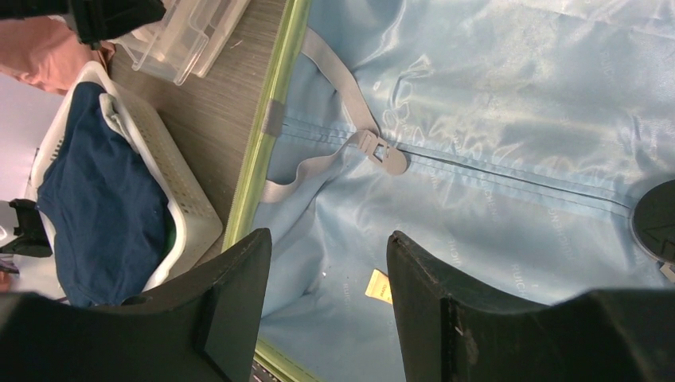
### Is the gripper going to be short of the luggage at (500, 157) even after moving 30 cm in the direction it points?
nope

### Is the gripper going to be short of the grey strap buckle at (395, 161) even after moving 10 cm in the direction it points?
yep

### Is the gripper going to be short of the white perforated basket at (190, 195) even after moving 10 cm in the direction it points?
yep

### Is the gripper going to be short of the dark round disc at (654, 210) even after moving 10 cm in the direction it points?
nope

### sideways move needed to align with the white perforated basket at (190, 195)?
left by 19 cm

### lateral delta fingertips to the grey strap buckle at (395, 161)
right by 7 cm

